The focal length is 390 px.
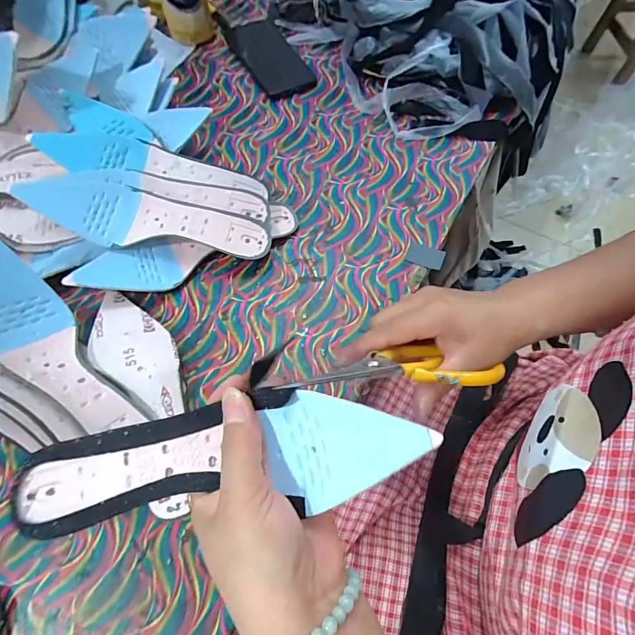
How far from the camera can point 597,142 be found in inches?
61.21

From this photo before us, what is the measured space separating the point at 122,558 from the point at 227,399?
0.201 metres

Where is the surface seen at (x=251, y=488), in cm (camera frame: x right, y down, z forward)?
(-3.3, 8.6, 19.3)

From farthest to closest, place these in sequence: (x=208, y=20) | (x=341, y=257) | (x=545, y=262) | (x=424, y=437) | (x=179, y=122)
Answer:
(x=545, y=262), (x=208, y=20), (x=179, y=122), (x=341, y=257), (x=424, y=437)

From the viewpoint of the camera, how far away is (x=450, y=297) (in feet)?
0.964

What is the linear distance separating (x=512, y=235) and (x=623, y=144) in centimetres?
73.7

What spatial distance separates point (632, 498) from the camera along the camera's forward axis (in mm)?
170

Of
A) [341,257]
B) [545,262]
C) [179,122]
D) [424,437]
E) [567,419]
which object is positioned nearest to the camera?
[424,437]

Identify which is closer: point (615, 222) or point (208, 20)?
point (208, 20)

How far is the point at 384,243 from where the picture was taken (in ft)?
1.500

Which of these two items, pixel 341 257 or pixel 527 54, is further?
pixel 527 54

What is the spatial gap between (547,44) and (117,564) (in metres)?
0.782

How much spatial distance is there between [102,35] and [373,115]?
342 mm

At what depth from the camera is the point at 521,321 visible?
296 millimetres

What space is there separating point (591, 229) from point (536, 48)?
1047 mm

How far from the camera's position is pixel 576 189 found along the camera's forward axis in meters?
1.420

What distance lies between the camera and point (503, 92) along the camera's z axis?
1.883 feet

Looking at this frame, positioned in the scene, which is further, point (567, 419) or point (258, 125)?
point (258, 125)

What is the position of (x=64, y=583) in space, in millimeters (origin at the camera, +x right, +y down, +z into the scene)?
(-197, 209, 308)

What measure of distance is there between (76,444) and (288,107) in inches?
20.19

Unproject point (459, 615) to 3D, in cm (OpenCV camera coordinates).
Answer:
(12.1, 25.3, 31.1)

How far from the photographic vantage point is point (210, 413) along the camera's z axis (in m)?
0.234

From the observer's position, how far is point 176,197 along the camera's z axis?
446mm
